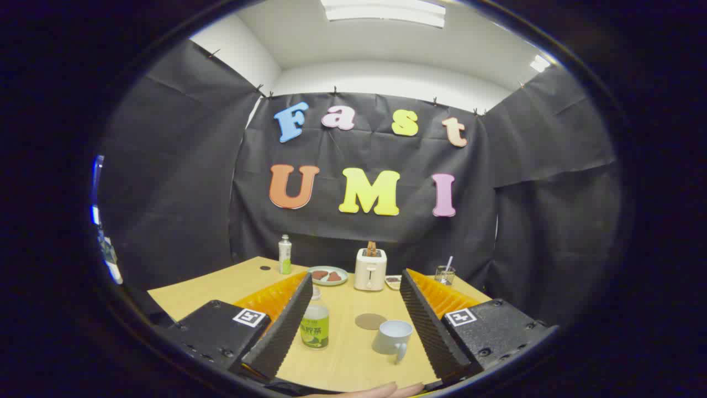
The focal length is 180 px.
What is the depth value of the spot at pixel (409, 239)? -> The estimated depth of the spot at pixel (409, 239) from the camera is 95.7 cm.
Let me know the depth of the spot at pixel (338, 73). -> In this image, the depth of the spot at pixel (338, 73) is roughly 119.8 cm.
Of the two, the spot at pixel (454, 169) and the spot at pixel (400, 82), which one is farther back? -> Of the pair the spot at pixel (454, 169) and the spot at pixel (400, 82), the one farther out is the spot at pixel (400, 82).
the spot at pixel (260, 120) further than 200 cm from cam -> No.
